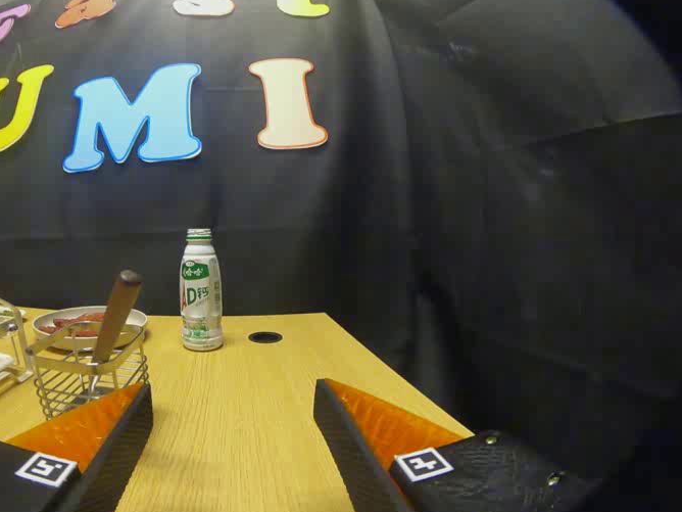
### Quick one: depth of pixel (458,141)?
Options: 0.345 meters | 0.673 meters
0.673 meters

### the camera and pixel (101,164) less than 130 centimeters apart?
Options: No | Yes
Yes

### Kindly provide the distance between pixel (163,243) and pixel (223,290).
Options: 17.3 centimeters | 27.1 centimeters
17.3 centimeters

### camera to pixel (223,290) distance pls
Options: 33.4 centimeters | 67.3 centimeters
67.3 centimeters

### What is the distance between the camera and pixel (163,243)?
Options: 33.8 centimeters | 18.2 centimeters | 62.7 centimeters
62.7 centimeters

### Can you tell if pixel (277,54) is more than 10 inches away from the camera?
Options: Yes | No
Yes

